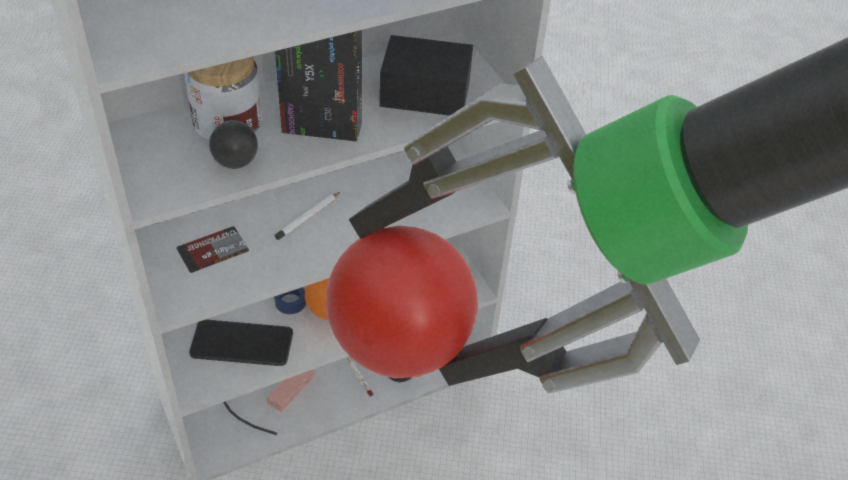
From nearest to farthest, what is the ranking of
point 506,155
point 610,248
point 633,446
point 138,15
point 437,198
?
point 610,248 → point 506,155 → point 437,198 → point 138,15 → point 633,446

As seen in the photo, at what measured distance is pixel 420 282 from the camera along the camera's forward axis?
358 mm

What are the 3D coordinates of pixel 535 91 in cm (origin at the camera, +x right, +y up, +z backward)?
(3.7, 4.9, -31.8)

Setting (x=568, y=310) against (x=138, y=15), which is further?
(x=138, y=15)

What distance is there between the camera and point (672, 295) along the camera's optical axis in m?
0.34

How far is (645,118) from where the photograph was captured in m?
0.30

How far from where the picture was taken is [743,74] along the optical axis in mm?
2316

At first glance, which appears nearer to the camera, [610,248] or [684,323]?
[610,248]

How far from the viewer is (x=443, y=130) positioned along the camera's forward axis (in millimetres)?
339

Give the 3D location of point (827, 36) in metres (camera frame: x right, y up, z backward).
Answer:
(1.020, 0.514, -2.441)

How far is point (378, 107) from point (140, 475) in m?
0.72

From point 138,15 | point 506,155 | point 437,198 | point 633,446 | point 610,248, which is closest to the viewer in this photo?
point 610,248

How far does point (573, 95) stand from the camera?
223.2cm

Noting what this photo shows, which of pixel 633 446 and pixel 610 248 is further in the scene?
pixel 633 446

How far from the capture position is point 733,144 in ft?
0.93

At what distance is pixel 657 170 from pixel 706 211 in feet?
0.07

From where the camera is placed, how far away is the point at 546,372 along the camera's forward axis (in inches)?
14.30

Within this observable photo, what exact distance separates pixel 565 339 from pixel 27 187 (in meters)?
1.82

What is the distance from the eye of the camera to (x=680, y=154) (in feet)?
0.97

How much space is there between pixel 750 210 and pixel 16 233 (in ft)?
5.92

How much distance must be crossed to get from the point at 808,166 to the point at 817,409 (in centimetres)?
153.6

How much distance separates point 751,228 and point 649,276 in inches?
68.92

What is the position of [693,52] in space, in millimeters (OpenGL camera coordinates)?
(661, 460, -2369)
